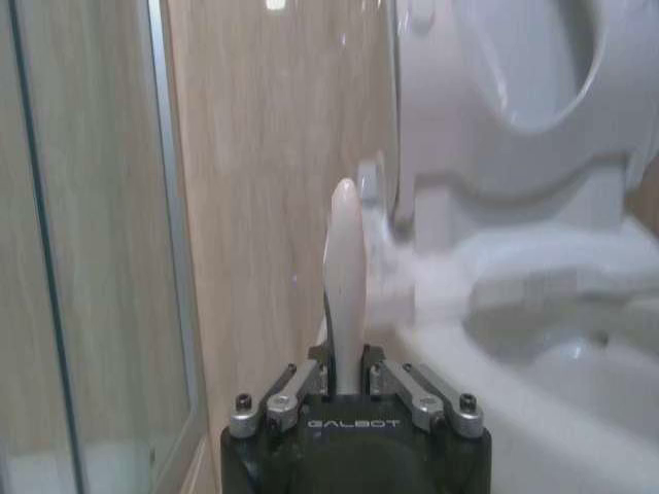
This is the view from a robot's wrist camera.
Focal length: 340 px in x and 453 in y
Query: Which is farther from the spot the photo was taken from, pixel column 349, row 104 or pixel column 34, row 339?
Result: pixel column 349, row 104
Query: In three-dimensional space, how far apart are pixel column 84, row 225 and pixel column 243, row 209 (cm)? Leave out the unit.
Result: 31.6
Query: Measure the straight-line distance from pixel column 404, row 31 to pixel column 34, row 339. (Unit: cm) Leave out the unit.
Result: 54.3
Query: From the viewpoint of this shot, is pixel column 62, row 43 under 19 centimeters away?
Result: Nope.
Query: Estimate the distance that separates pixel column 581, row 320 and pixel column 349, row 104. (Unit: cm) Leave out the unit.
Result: 56.0
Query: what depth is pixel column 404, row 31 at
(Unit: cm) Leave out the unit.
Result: 42.4
